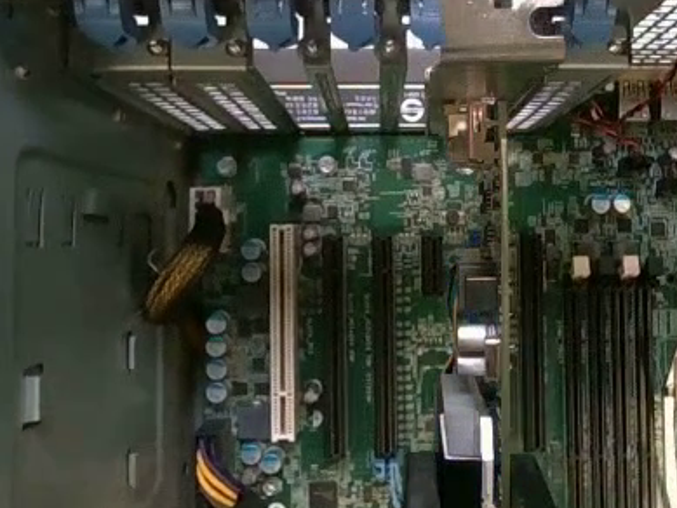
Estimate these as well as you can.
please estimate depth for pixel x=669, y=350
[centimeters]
28.0 centimeters.
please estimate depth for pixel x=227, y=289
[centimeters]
29.1 centimeters.
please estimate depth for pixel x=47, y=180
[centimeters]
17.8 centimeters.
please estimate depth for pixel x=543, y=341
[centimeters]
28.2 centimeters.
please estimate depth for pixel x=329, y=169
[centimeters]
28.9 centimeters.
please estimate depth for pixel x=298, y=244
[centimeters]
28.5 centimeters.
